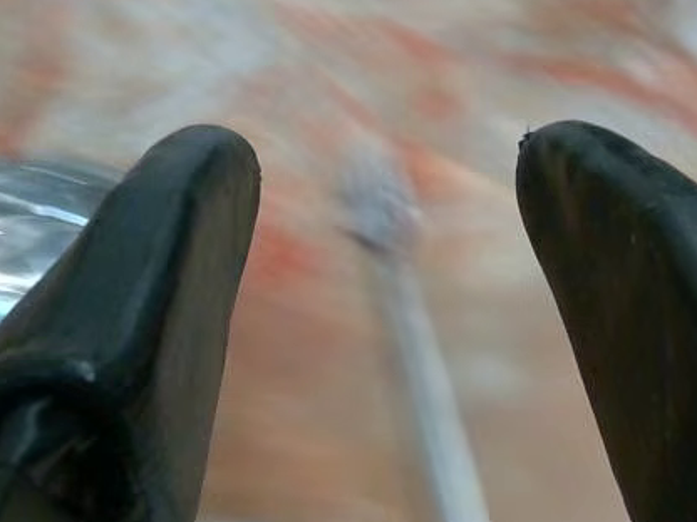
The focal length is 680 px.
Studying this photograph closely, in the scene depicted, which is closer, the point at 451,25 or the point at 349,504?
the point at 349,504

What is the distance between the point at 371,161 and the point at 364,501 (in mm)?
161

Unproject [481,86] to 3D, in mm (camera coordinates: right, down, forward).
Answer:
(68, -90, 344)

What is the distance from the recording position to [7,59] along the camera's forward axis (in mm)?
433

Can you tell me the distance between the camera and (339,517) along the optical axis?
0.176 meters

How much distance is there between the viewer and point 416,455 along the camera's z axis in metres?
0.186

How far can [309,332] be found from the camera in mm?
225

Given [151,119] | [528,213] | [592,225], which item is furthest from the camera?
[151,119]

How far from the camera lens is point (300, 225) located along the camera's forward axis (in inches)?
10.59

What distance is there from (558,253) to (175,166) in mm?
49

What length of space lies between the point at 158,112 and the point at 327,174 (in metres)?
0.117

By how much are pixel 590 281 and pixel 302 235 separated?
0.630 feet

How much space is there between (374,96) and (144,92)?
12.9cm

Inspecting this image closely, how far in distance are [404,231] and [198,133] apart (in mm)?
175

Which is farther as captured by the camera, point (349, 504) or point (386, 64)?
point (386, 64)

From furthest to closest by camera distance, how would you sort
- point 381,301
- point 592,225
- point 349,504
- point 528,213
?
point 381,301 > point 349,504 > point 528,213 > point 592,225

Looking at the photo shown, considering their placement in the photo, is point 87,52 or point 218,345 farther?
point 87,52

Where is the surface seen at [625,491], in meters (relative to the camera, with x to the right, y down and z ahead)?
(0.030, 0.025, 0.072)

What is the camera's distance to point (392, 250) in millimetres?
251

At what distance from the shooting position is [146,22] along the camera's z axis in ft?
1.496

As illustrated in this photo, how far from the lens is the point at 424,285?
0.236 meters

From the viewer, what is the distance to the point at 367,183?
287 mm

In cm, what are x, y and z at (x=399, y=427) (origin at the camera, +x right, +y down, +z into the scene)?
(1.4, 4.7, 19.4)
